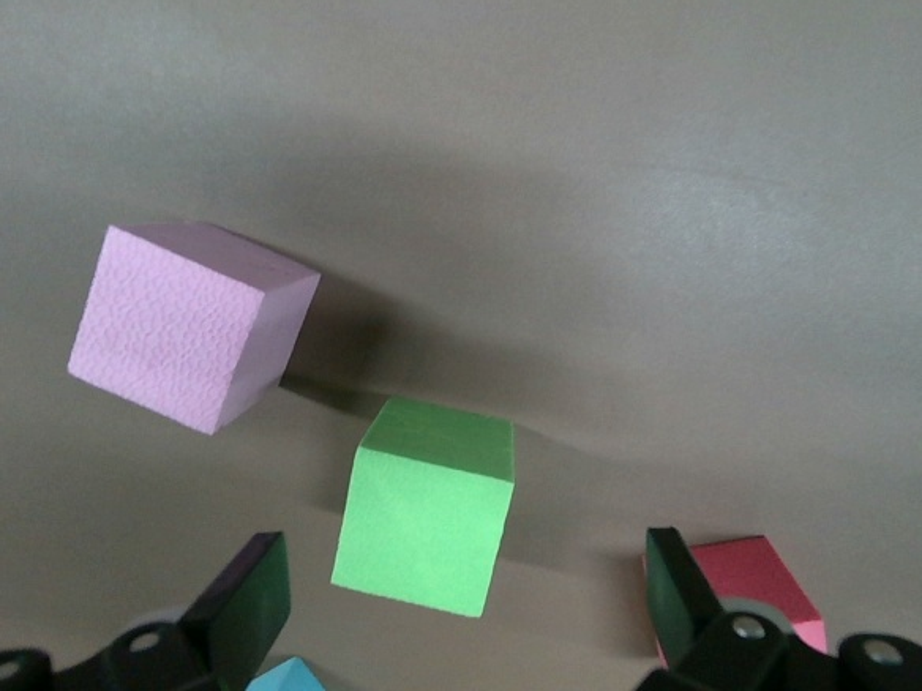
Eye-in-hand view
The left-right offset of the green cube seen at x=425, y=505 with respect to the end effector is 2.0 cm to the left.
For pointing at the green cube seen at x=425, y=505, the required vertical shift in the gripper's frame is down.
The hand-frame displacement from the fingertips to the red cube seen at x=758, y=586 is 11.7 cm to the right, 6.5 cm down and 8.3 cm forward.
